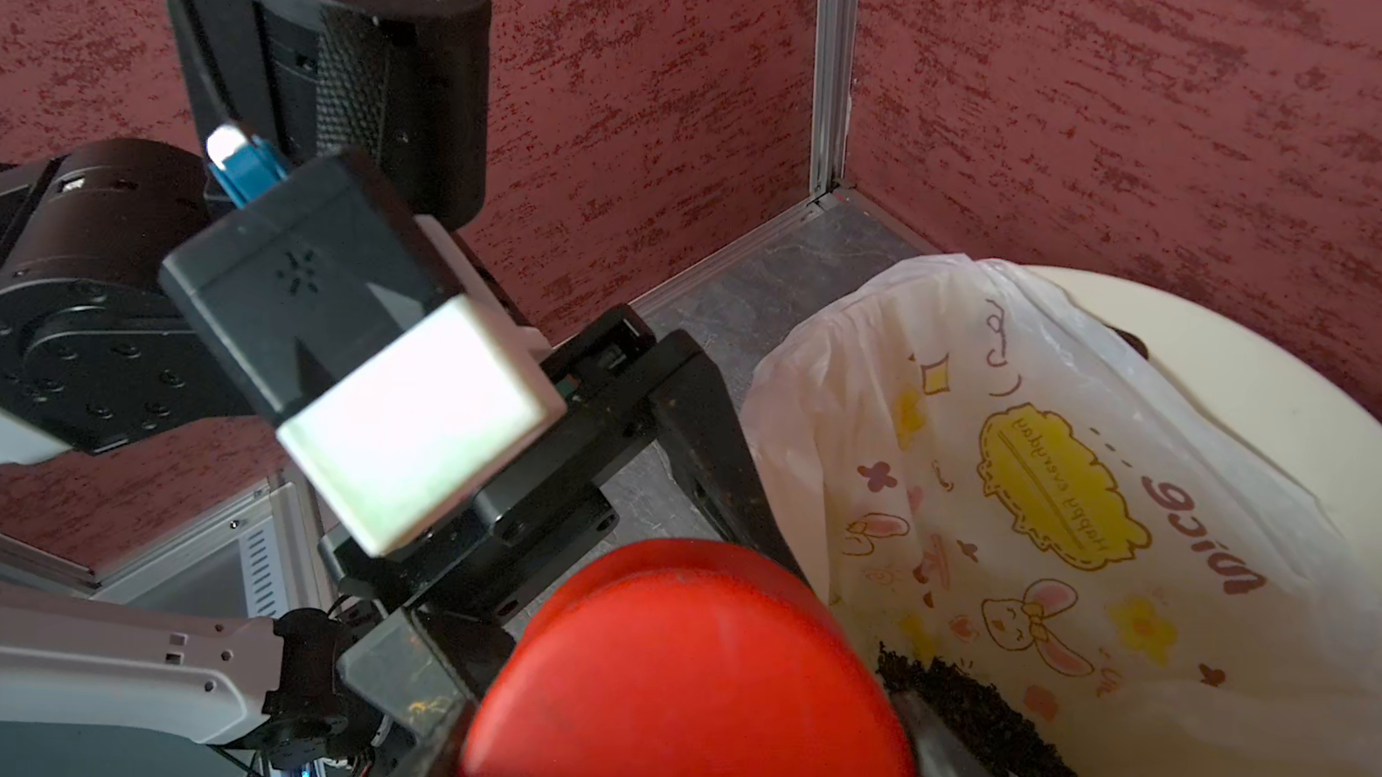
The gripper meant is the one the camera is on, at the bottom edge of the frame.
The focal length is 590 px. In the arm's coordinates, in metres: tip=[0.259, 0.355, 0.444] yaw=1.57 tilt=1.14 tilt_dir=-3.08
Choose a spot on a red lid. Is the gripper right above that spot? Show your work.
Red lid: at (691, 756)
Where the gripper would land: (680, 741)
Error right in the picture ~ 0.004 m
Error up in the picture ~ -0.005 m
Picture right, in the arm's axes = (cos(yaw), sin(yaw)) = (cos(1.57), sin(1.57)) = (0.001, 1.000)
Picture up, in the arm's axes = (-sin(yaw), cos(yaw)) = (-1.000, 0.001)
Move = error right * picture right + error up * picture up = 0.004 * (0.001, 1.000) + (-0.005) * (-1.000, 0.001) = (0.005, 0.004) m
Goal = tip + move = (0.259, 0.355) + (0.005, 0.004) = (0.264, 0.359) m
Length of the move = sqrt(0.005**2 + 0.004**2) = 0.006 m
Lined up (within 0.02 m)? 0.006 < 0.02, so yes
